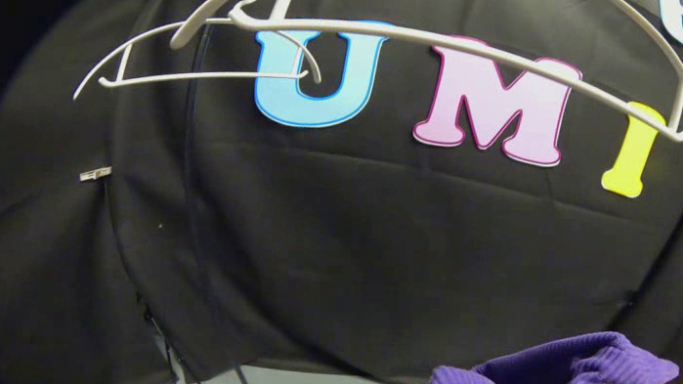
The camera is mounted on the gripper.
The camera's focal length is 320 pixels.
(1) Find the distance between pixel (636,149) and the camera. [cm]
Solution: 47 cm
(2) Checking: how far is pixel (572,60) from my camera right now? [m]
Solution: 0.49 m
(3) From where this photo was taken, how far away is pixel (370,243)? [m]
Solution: 0.69 m
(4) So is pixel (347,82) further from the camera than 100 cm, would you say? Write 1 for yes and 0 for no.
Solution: 0
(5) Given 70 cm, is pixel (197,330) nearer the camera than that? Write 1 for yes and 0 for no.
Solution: 0
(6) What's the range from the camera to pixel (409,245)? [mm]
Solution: 654 mm
